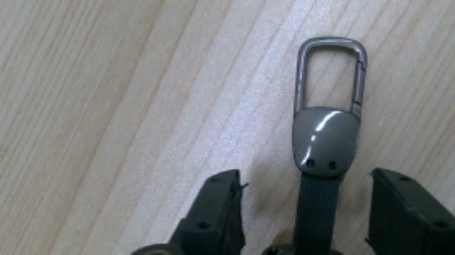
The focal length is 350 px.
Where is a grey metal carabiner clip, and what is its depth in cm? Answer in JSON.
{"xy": [325, 125], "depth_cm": 9.3}
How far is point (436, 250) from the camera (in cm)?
6.9
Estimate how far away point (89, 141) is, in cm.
12.6
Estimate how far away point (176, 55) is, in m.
0.12
